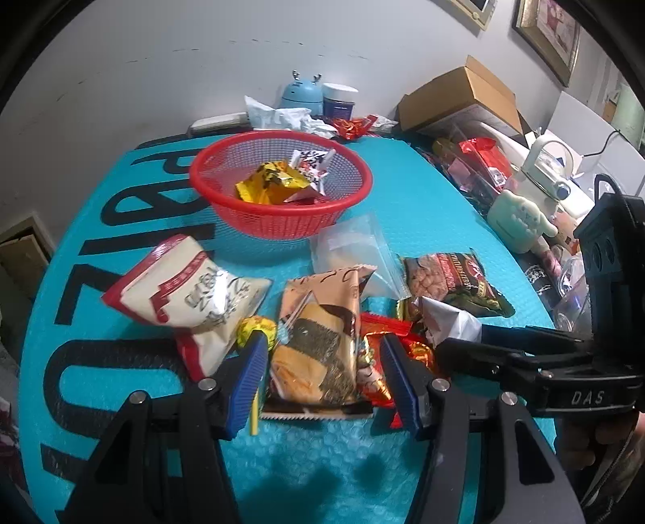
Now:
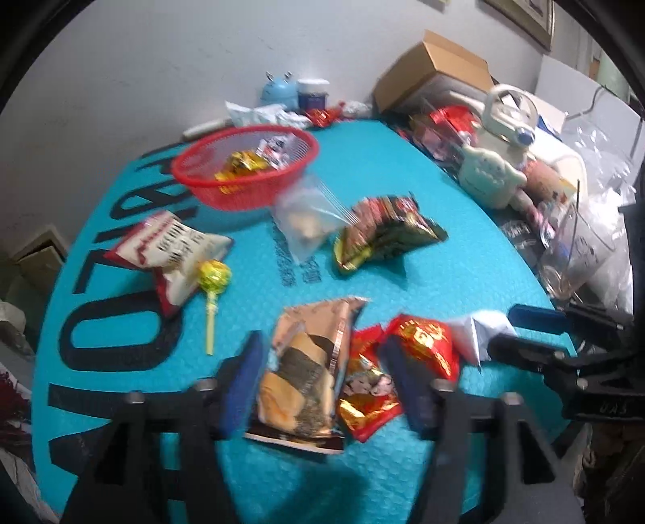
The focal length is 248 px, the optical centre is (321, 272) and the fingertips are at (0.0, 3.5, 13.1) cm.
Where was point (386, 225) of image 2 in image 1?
[457, 292]
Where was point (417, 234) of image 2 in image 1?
[483, 305]
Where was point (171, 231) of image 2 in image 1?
[204, 279]
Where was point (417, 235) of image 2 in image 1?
[483, 306]
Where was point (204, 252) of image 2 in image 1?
[247, 306]
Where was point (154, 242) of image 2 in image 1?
[179, 292]
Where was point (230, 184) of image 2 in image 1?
[266, 210]
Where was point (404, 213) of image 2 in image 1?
[475, 280]
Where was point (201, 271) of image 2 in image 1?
[242, 331]
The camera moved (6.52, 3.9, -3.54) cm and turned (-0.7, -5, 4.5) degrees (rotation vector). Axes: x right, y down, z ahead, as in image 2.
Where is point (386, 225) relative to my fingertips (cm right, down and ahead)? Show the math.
Match in image 1: (457, 292)
Lens distortion: too large to triangulate
Depth ~ 19.4 cm
Right of the camera ~ 5.3 cm
Down from the camera ~ -3.8 cm
From the fingertips = (right, down, depth) - fingertips = (5.3, -3.8, 19.4) - (0.0, 3.5, 13.1) = (5.3, -7.3, 6.3) cm
Would closing now pinch that exact spot? no
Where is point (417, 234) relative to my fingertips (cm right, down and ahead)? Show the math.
Match in image 1: (483, 305)
Lens distortion: too large to triangulate
Depth ~ 18.8 cm
Right of the camera ~ 7.7 cm
Down from the camera ~ -3.0 cm
From the fingertips = (right, down, depth) - fingertips = (7.7, -3.0, 18.8) - (0.0, 3.5, 13.1) = (7.7, -6.5, 5.7) cm
Would closing now pinch that exact spot? no
